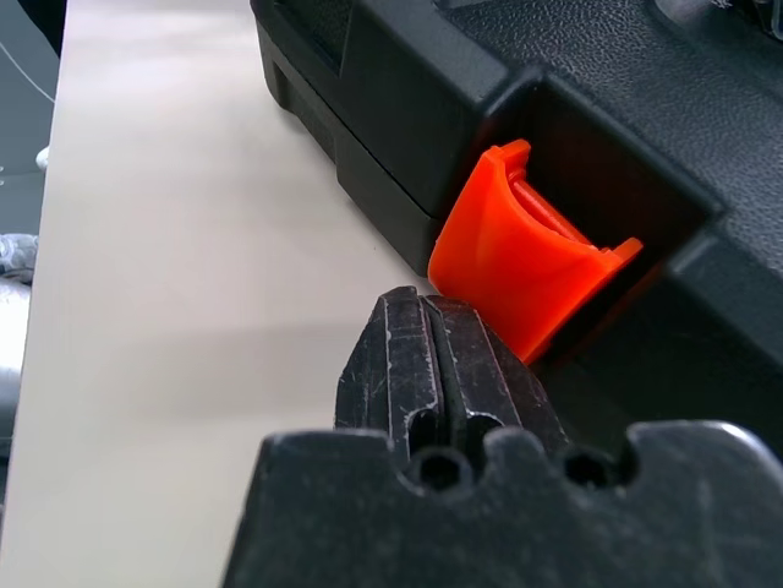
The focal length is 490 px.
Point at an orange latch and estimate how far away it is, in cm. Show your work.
Pixel: (509, 256)
Endpoints: (460, 196), (582, 304)
Span in pixels = √((582 - 460)² + (304 - 196)²) = 163 px
Actual span ≈ 2.6 cm
Distance = focal length × actual span / span in pixels = 490 × 2.6 / 163 = 7.8 cm
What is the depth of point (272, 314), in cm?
11.0
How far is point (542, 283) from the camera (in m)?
0.07
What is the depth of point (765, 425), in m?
0.06
